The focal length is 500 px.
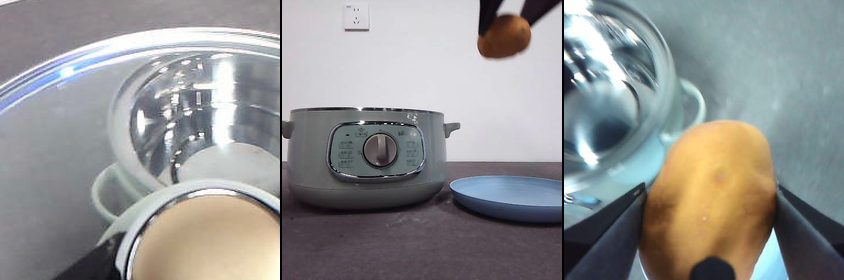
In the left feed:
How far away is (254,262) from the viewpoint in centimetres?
10.1

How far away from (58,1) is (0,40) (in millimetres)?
123

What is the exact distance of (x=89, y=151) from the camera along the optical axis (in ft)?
2.028

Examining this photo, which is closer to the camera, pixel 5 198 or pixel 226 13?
pixel 5 198

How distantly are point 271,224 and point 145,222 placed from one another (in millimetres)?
28

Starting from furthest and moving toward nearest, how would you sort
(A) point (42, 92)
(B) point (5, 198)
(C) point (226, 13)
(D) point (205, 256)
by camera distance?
(C) point (226, 13) → (B) point (5, 198) → (A) point (42, 92) → (D) point (205, 256)

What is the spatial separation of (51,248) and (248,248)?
0.456 metres

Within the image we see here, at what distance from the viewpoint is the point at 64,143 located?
2.074ft

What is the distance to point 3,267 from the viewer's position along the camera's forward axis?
53.1 centimetres

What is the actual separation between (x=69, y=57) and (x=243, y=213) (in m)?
0.112

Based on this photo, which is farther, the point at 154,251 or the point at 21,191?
the point at 21,191

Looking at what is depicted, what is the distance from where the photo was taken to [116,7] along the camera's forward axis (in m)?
0.832

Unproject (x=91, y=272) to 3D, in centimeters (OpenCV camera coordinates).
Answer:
(-1.0, 2.8, 10.6)

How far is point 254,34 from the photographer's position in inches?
7.96

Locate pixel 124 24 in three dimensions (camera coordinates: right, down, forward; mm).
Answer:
(-23, -181, 796)

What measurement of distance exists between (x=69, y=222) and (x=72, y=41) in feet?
1.085

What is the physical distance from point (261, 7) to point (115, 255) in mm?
741

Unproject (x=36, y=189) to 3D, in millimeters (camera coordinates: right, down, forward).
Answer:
(-116, 56, 592)

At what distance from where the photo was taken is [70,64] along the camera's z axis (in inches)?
7.76

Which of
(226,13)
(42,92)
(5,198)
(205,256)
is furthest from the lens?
(226,13)

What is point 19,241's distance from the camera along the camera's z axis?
55.1cm

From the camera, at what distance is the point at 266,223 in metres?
0.107
